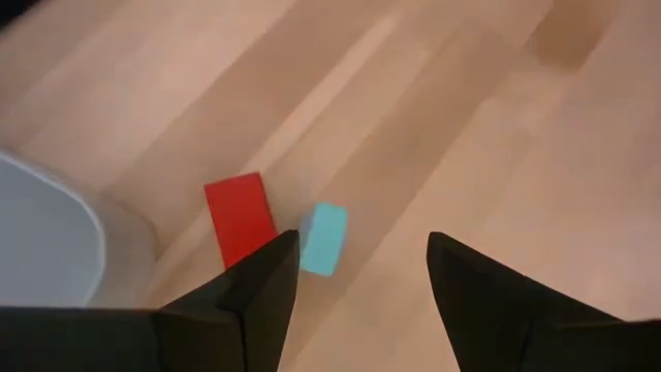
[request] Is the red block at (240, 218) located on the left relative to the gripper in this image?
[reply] yes
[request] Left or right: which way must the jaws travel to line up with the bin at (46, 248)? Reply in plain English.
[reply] Relative to my fingers, the bin at (46, 248) is on my left.
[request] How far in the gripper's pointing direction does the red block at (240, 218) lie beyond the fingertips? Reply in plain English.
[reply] The approach-axis offset between the TCP and the red block at (240, 218) is 2.7 inches.
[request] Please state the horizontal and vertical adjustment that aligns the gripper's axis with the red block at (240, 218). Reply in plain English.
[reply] The sideways and vertical offset from the gripper's axis to the red block at (240, 218) is 2.4 inches left and 0.9 inches down.
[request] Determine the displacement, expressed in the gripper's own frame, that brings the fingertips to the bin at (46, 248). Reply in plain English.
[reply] The hand-frame displacement from the fingertips to the bin at (46, 248) is 6.3 inches left, 1.3 inches down and 2.2 inches forward.
